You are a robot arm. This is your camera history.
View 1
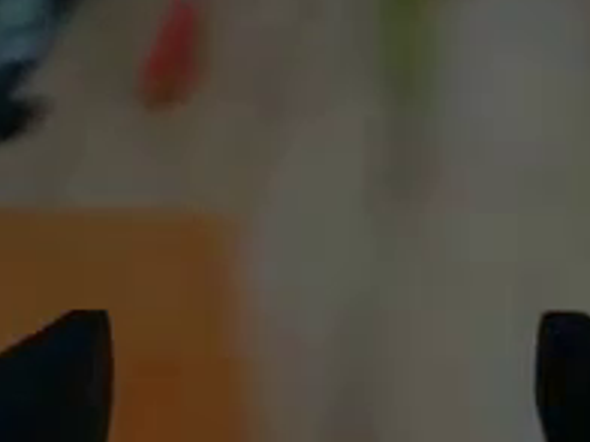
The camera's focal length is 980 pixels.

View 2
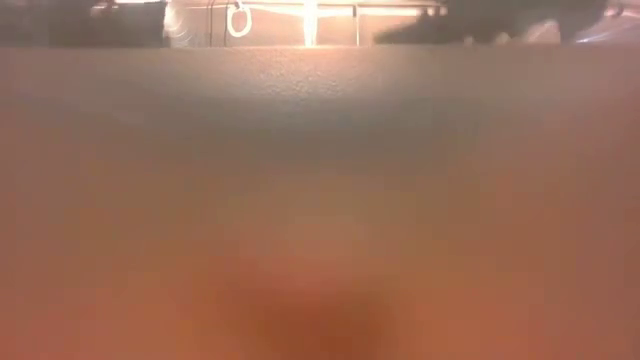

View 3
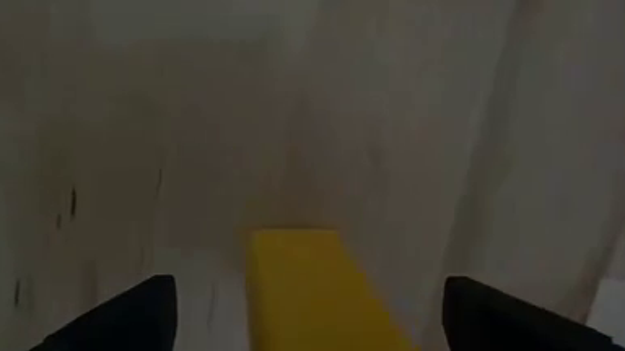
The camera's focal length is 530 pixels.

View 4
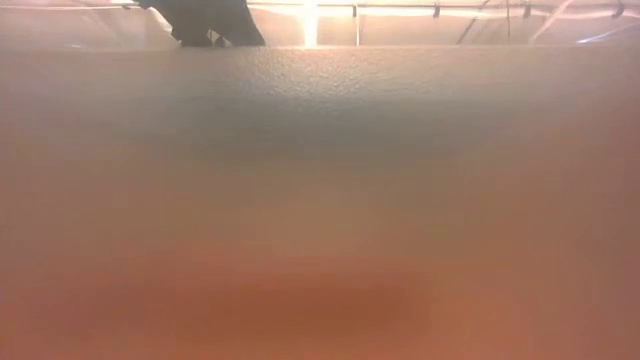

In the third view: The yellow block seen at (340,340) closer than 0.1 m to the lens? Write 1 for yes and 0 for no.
1
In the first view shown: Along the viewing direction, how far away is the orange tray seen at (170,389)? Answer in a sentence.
I'd estimate 0.337 m.
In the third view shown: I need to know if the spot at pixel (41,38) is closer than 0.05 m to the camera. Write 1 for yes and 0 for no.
0
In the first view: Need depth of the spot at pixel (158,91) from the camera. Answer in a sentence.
I'd say 0.483 m.
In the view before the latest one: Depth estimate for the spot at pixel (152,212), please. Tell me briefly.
0.131 m.
